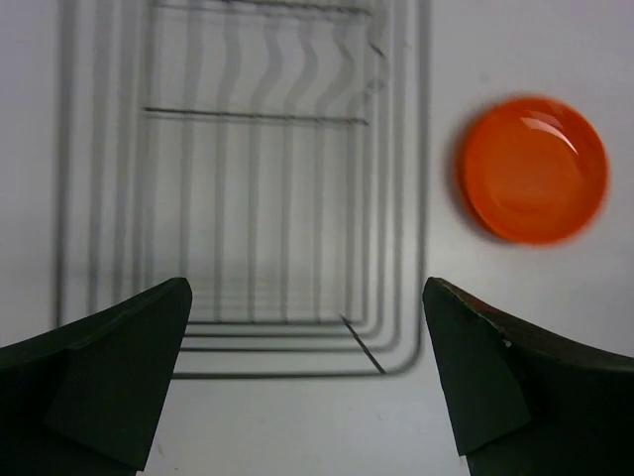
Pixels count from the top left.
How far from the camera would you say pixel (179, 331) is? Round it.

14 cm

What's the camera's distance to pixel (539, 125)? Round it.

40 cm

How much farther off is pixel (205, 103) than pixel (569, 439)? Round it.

30 cm

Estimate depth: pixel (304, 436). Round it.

37 cm

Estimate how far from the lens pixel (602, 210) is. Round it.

41 cm

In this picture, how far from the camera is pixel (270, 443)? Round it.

37 cm

